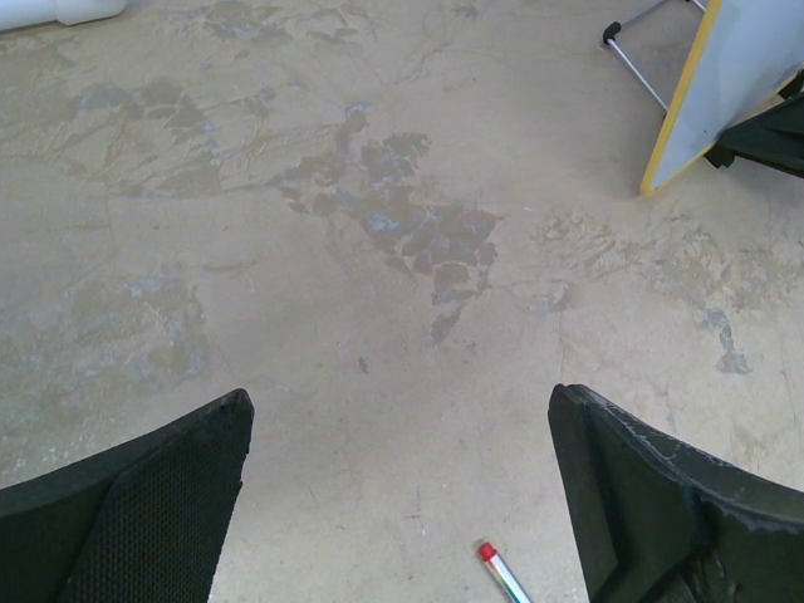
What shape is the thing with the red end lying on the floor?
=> It is long, thin and straight, like a stick.
Determine the axial distance between the fingertips and the whiteboard located at column 753, row 50. Tell me briefly.
=> About 33.8 cm along the axis.
What distance lies between the red-capped marker located at column 501, row 572 and the tips of the gripper? Tell me briefly.
=> Looks like 24.2 cm.
How far left or right should I steer the arm to line up with the whiteboard located at column 753, row 50? Tell me briefly.
=> Estimate: 25.0 cm right.
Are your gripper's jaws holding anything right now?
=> No, they're empty.
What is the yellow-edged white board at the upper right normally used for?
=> Writing or drawing on.
